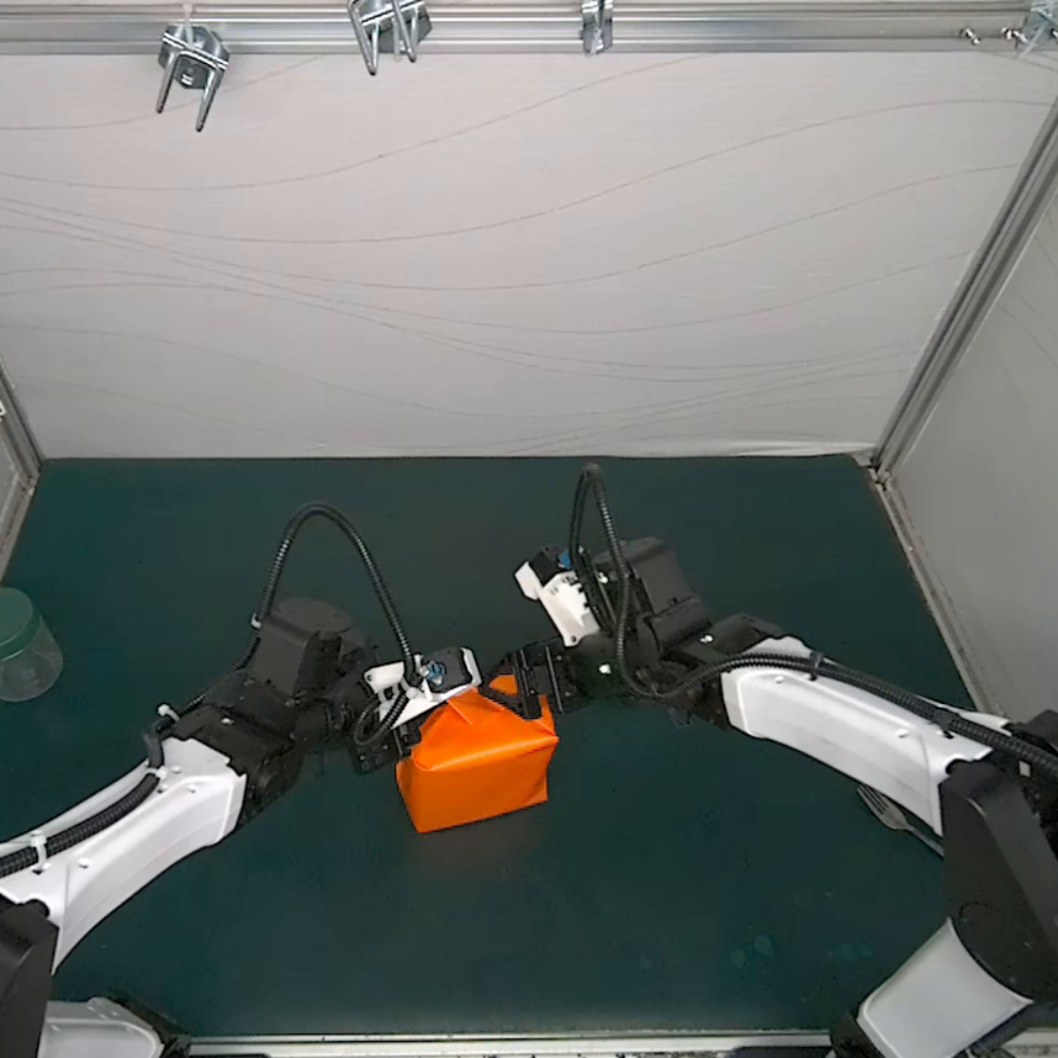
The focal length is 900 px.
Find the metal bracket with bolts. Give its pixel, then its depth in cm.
(1048, 20), 78.6 cm
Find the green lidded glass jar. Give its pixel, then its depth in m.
(17, 655), 0.940 m
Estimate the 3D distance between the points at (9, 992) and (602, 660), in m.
0.502
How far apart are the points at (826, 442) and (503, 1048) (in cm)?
93.3
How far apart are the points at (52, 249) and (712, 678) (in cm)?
84.5
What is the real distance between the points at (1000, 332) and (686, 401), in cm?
36.5
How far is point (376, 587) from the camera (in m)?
0.726
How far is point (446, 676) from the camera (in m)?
0.716
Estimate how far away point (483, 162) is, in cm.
94.3
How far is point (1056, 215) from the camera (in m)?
0.967
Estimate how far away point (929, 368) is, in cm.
114.5
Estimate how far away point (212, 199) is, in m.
0.978
